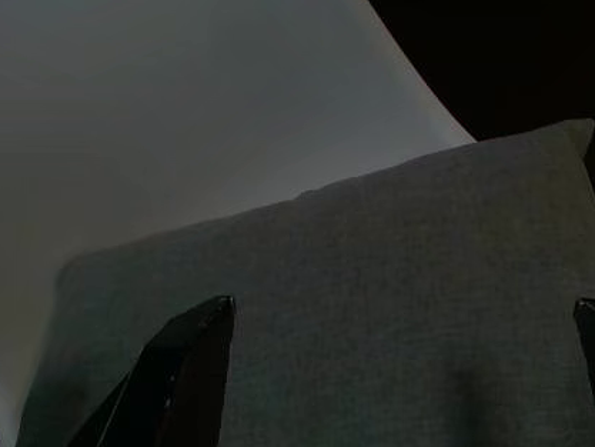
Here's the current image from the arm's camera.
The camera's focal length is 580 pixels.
Operator: I'd like to know how much farther the surface at (124, 60) is than the pillow located at (360, 332) from where the camera is. Report lengths in cm. Digits only.
Robot: 12.1
Operator: Need to know the nearer one: the surface at (371, 196) or the surface at (12, 230).
Robot: surface at (371, 196)
Operator: Tell me the distance from the viewpoint to the surface at (430, 179). Report lengths in cm. Digits only.
Robot: 31.9
Operator: distance camera the surface at (390, 329)
Report lengths in cm. Digits only.
Robot: 27.5
Operator: Find the distance between the surface at (54, 234) and the camera. Report lengths in cm. Digits only.
Robot: 43.4
Operator: how far away is the pillow located at (360, 332) from the surface at (430, 179)
Report lengths in cm. Digits only.
Robot: 9.7
